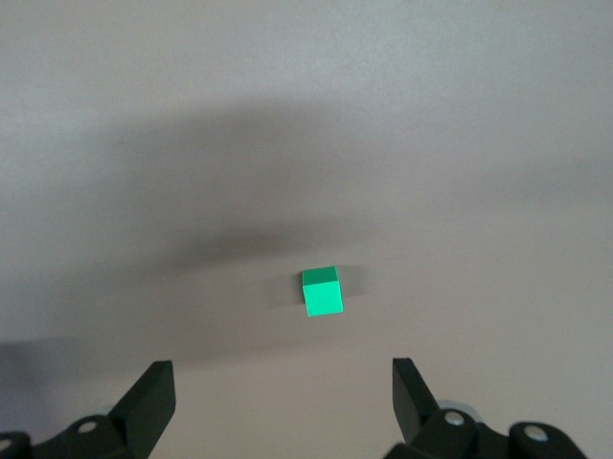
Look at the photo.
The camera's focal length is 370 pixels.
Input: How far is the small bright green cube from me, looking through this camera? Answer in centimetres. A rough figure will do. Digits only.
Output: 36
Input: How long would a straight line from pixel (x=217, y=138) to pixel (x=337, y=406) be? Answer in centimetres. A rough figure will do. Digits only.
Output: 34
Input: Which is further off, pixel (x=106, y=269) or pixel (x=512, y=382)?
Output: pixel (x=512, y=382)
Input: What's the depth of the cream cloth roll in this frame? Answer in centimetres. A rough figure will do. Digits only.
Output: not in this picture
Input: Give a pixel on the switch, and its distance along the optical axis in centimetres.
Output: not in view
